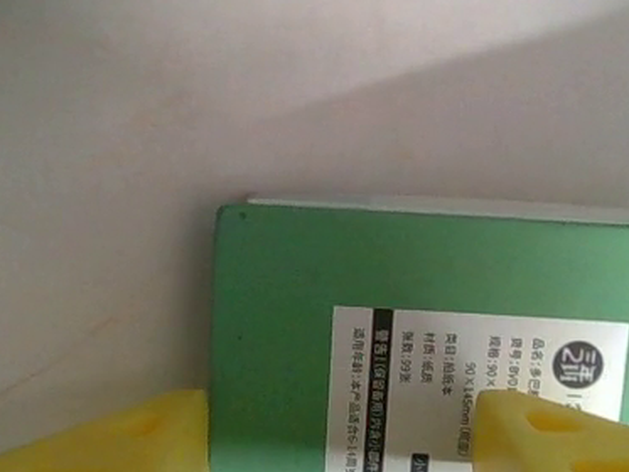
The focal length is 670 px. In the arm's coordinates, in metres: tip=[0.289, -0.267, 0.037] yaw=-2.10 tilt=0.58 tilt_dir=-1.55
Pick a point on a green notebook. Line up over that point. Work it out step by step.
Green notebook: pixel (368, 314)
Going straight down, the gripper lands at: (344, 424)
Gap right in the picture ≈ 0.003 m
Gap up in the picture ≈ 0.016 m
Picture right, in the arm's axes = (cos(yaw), sin(yaw)) = (cos(-2.10), sin(-2.10)) = (-0.505, -0.863)
Picture up, in the arm's axes = (-sin(yaw), cos(yaw)) = (0.863, -0.505)
Move = gap right · picture right + gap up · picture up = 0.003 · (-0.505, -0.863) + 0.016 · (0.863, -0.505) = (0.012, -0.011) m
Goal = tip + move = (0.289, -0.267) + (0.012, -0.011) = (0.301, -0.278) m
Distance to move = √(0.012² + (-0.011)²) = 0.016 m
Lined up to begin with (within 0.02 m)? 0.016 < 0.02, so yes
